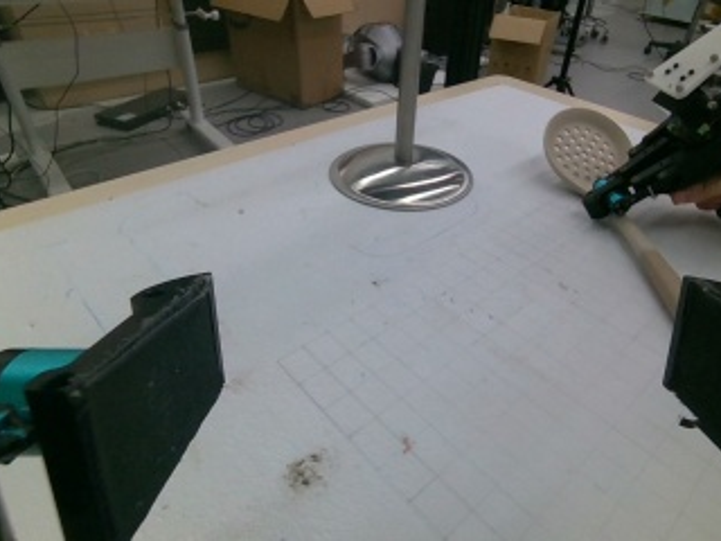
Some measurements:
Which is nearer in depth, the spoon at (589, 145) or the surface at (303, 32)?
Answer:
the spoon at (589, 145)
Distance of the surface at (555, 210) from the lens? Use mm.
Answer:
468 millimetres
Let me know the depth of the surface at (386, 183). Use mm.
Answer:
483 millimetres
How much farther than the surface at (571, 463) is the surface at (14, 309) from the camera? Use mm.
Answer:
85 millimetres
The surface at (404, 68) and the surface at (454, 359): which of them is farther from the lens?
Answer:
the surface at (404, 68)
